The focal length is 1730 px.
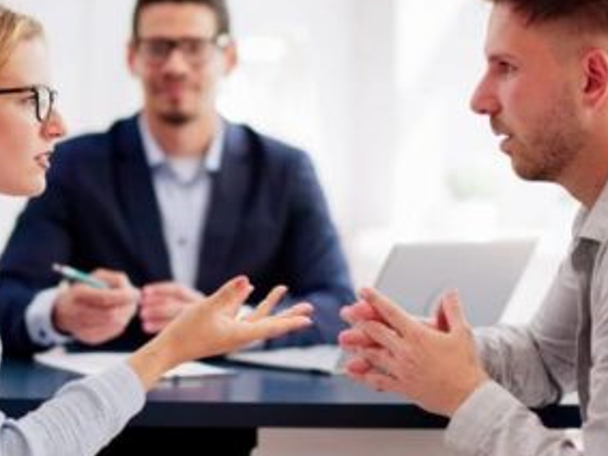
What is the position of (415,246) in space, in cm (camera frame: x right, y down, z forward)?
(18, 3, 287)

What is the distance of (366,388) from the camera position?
272 centimetres

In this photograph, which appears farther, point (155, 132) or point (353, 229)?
point (353, 229)

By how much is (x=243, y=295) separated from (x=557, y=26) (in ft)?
1.74

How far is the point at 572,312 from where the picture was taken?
2487 millimetres

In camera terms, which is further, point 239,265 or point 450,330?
point 239,265

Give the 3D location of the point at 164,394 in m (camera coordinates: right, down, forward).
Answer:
(-0.21, 0.25, 2.60)

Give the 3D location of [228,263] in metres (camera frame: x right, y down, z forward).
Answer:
(-0.15, 0.07, 3.53)

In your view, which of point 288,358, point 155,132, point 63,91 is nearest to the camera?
point 288,358

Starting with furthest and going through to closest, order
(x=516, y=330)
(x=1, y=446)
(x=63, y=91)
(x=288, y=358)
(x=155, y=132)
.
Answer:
(x=63, y=91), (x=155, y=132), (x=288, y=358), (x=516, y=330), (x=1, y=446)

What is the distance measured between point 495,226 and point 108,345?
7.12ft

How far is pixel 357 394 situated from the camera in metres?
2.65

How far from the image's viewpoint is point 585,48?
6.85 feet

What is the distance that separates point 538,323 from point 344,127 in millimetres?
2973

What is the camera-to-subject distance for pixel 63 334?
310 centimetres

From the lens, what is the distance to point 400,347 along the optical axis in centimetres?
205

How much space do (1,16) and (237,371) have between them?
916 millimetres

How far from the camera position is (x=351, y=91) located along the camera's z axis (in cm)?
547

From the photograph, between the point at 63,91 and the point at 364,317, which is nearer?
the point at 364,317

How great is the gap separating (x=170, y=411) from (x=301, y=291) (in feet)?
3.40

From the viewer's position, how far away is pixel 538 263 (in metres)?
4.77

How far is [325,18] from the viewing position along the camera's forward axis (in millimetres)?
5386

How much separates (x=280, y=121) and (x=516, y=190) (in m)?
0.76
